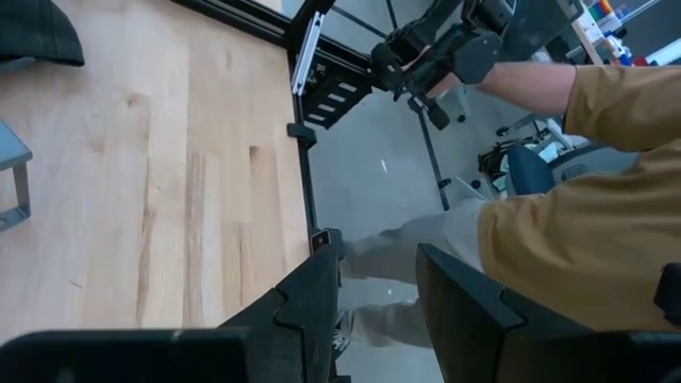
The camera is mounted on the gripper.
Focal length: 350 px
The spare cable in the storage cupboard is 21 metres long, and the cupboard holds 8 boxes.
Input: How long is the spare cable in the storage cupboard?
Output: The spare cable is 21 metres long.
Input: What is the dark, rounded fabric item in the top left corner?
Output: It looks like a cap.
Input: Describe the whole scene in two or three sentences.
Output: A light wooden tabletop fills the left side, with a dark cap and part of a grey metal object at its edge. On the right, a person in a mustard shirt and light trousers is beside the table, with an arm reaching toward black equipment. Black gripper jaws show along the bottom, and a grey floor with a blue chair is visible in the background.
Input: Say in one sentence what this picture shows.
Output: It shows a view past black gripper jaws of a wooden table and a person standing next to it in a workspace.
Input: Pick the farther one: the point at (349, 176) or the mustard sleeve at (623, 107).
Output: The point at (349, 176)
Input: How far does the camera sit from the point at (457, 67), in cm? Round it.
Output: 53 cm
